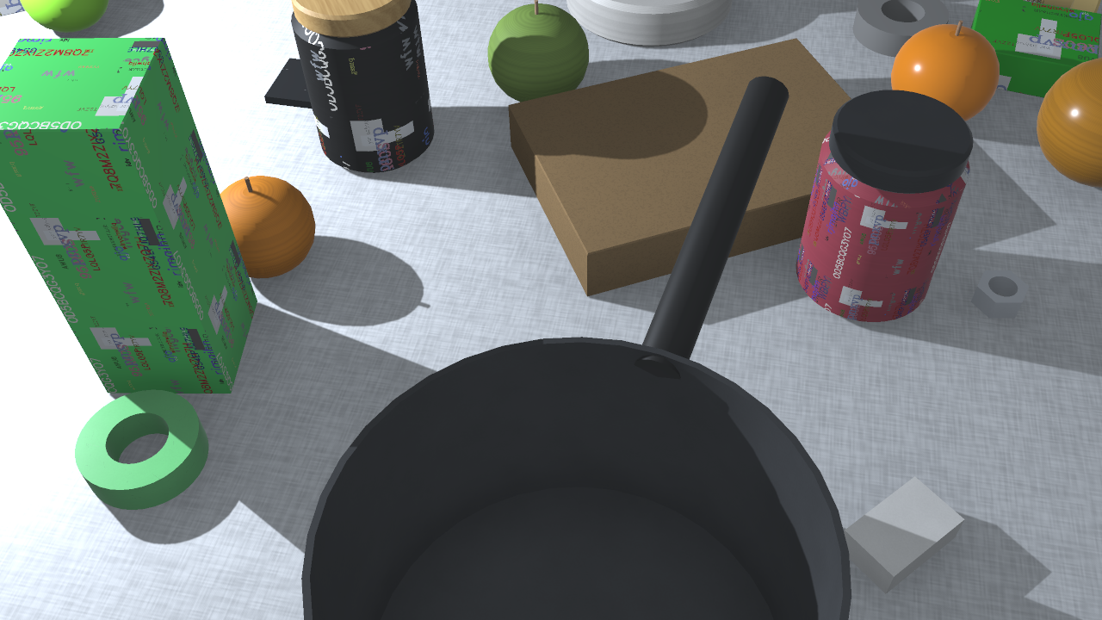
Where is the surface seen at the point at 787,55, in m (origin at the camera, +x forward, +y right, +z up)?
(0.716, 0.163, 0.176)

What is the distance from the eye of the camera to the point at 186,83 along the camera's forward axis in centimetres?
77.4

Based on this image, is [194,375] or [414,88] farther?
[414,88]

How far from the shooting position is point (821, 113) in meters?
0.673

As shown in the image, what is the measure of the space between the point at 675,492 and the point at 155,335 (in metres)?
0.280

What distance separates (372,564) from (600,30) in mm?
481

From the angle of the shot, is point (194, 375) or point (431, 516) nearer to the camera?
point (431, 516)

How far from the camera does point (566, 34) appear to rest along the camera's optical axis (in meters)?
0.702

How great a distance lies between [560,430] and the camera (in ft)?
1.615

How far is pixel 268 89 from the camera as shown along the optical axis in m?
0.767

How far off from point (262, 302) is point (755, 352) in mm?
294

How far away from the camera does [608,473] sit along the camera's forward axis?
515 mm

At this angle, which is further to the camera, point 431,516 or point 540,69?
point 540,69

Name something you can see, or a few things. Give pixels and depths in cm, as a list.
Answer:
- box [662,157]: 64.8 cm

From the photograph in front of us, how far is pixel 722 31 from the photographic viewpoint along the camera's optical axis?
0.802 metres

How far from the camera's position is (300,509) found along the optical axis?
527mm

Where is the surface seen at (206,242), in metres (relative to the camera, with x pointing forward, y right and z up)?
(0.539, -0.180, 0.035)

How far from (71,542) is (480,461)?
0.213 m
